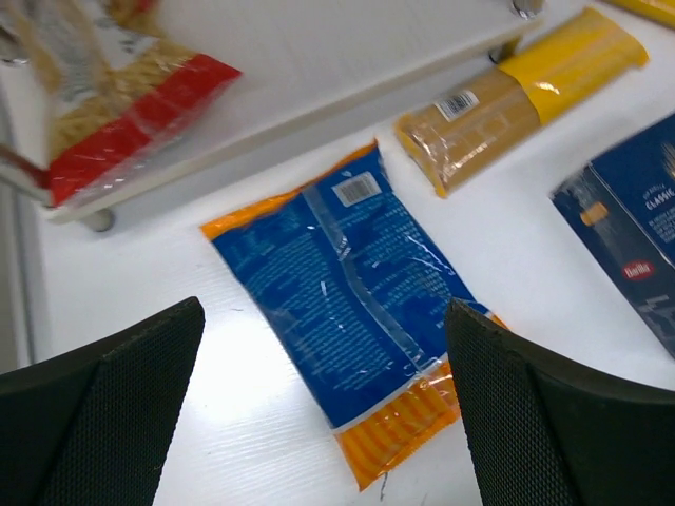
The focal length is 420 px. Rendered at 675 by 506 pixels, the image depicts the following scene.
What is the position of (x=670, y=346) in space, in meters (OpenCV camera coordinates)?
(0.299, 0.080, 0.368)

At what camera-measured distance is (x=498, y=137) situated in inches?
16.10

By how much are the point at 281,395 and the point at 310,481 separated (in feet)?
0.248

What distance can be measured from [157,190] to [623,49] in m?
0.507

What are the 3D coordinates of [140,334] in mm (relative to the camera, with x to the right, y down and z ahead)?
(-50, 20, 104)

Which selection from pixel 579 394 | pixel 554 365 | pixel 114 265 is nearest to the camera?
pixel 579 394

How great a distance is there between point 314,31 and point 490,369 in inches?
15.05

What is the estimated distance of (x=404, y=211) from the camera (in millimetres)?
378

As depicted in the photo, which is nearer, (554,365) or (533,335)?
(554,365)

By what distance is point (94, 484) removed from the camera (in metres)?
0.083

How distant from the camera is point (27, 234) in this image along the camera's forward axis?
428mm

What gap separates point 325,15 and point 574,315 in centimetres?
37.1

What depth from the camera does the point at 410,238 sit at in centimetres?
37.1

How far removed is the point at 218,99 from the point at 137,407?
33.1 centimetres

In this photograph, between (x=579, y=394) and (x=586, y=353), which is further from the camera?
(x=586, y=353)

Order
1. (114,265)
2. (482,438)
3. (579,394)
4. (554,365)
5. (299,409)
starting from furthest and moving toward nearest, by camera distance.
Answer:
(114,265), (299,409), (482,438), (554,365), (579,394)

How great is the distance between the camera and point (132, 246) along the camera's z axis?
411 millimetres

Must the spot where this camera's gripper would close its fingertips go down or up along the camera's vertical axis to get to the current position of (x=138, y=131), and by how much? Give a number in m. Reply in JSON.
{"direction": "up", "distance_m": 0.111}

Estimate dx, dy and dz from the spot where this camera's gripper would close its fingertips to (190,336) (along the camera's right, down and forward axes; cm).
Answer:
(-4.2, 0.9, -1.4)

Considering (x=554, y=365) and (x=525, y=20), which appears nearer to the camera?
(x=554, y=365)

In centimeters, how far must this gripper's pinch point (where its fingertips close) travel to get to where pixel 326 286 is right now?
18.6

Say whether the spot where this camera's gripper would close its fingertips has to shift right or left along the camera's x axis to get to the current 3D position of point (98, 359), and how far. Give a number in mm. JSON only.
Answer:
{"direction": "left", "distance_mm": 45}

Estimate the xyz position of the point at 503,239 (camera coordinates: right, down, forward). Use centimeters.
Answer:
(16.3, -1.7, 40.6)

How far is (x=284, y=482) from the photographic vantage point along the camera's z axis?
354 mm

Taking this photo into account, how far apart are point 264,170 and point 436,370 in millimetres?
258

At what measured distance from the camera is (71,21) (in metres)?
0.292

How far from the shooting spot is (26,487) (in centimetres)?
6.9
